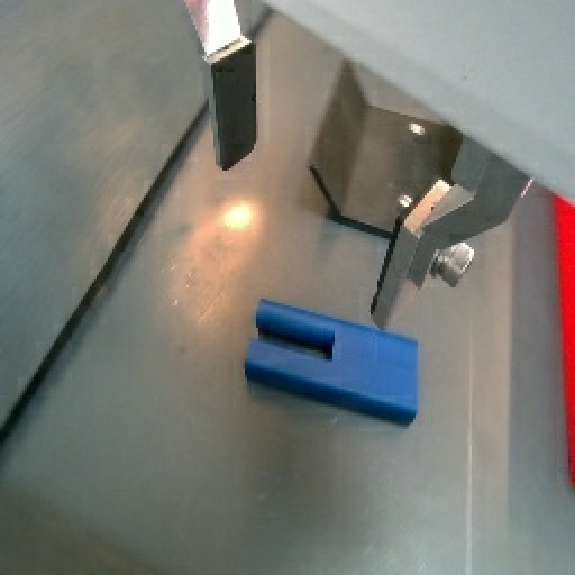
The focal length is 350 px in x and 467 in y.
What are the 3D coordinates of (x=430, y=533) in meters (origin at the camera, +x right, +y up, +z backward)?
(0.077, -0.094, -0.179)

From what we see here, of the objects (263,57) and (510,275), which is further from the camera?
(263,57)

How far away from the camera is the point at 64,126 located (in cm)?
23.9

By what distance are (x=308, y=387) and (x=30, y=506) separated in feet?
0.499

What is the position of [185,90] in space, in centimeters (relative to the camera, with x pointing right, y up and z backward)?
(-8.7, 13.6, -31.8)

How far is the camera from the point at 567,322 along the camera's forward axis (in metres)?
0.230

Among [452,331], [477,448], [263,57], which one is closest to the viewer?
[477,448]

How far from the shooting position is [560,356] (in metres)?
0.225

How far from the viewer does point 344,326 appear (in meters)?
0.216

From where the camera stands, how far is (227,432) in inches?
7.91

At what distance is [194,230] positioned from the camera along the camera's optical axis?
0.889 ft

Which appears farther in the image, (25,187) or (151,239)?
(151,239)

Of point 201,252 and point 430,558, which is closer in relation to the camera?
point 430,558

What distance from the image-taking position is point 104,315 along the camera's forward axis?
0.235 metres

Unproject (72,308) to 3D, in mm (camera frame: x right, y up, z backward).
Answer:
(-133, -9, -224)

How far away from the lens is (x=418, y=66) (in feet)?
0.226

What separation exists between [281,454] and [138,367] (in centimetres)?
9.8

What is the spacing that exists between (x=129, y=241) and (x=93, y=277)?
3.8 centimetres

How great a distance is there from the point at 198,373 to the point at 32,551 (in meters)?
0.099

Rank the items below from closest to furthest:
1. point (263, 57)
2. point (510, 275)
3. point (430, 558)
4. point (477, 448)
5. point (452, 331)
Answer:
1. point (430, 558)
2. point (477, 448)
3. point (452, 331)
4. point (510, 275)
5. point (263, 57)

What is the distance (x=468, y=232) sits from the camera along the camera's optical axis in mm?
91

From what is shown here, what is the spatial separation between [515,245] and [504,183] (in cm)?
22.7

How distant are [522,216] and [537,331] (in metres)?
0.084
